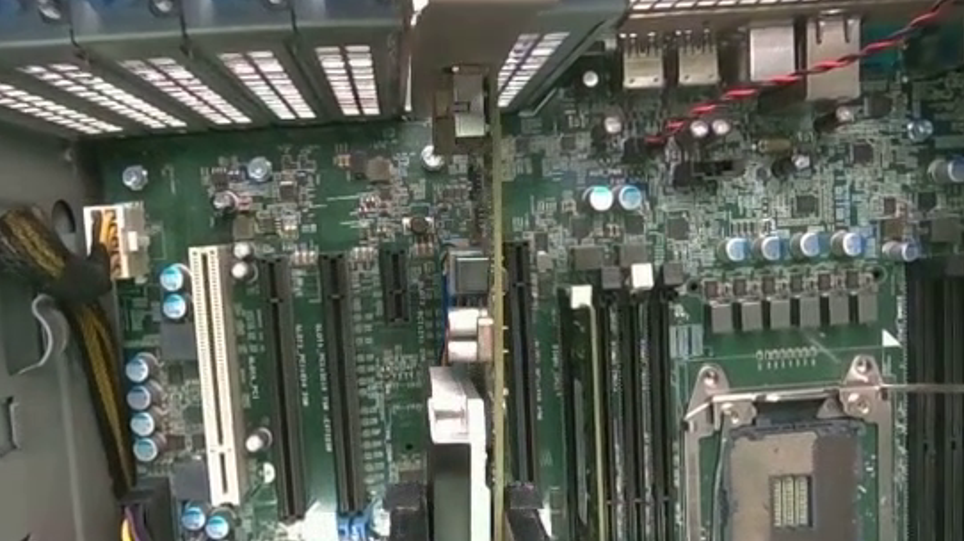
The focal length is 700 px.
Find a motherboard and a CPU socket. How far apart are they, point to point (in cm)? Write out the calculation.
Motherboard: pixel (706, 210), depth ≈ 24.1 cm
CPU socket: pixel (788, 497), depth ≈ 24.9 cm
Gap in the image plane ≈ 10.7 cm
Depth gap = 24.9 - 24.1 = 0.8 cm
Total distance = √(gap in the image plane² + depth gap²) = √(10.7² + 0.8²) = 10.7 cm
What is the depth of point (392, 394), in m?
0.242
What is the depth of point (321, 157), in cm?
23.6
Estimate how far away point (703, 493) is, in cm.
24.7
